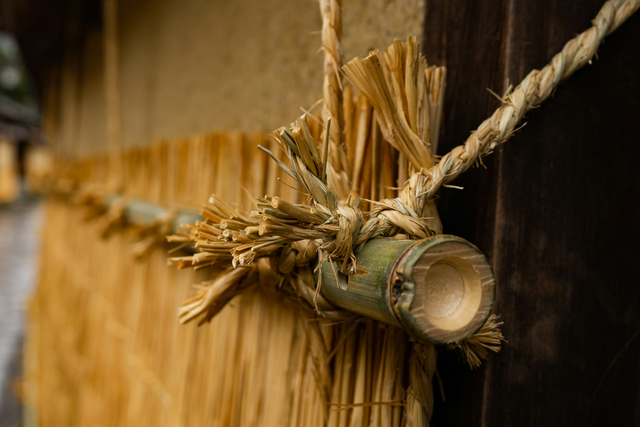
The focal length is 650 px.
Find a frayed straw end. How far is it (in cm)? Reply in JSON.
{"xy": [480, 343], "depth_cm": 35.6}
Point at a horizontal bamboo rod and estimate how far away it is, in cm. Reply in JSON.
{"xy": [395, 279], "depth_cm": 30.6}
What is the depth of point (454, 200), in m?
0.39
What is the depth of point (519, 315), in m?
0.37
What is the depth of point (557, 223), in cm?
37.8
